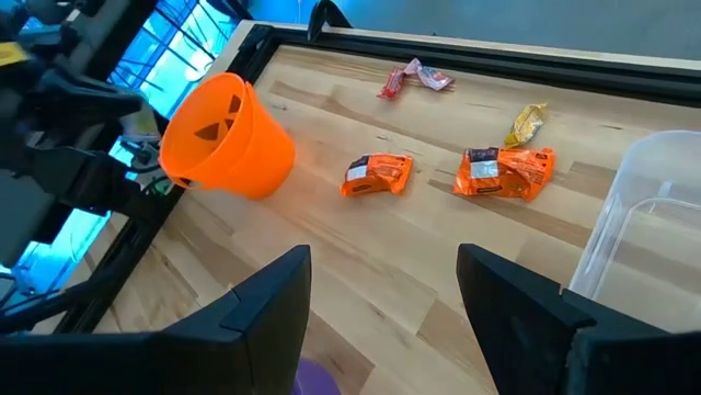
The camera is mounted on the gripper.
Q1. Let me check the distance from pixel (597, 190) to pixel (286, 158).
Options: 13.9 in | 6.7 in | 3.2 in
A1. 13.9 in

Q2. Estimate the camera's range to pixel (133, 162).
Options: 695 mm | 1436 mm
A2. 695 mm

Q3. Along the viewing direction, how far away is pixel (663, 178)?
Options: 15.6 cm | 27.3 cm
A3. 27.3 cm

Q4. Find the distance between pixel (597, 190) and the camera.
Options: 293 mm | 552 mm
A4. 293 mm

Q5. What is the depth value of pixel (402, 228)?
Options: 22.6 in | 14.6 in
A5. 14.6 in

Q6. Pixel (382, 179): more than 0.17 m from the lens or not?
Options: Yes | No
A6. Yes

